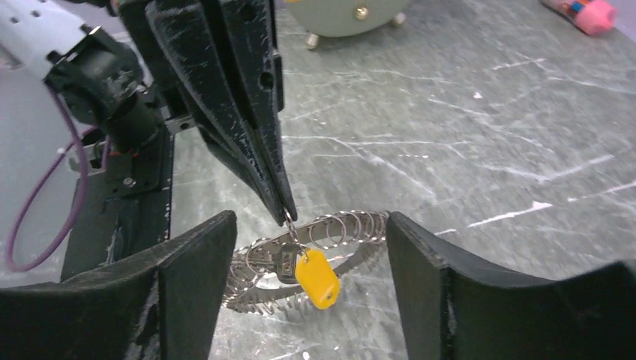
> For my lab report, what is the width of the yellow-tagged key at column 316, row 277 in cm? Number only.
2
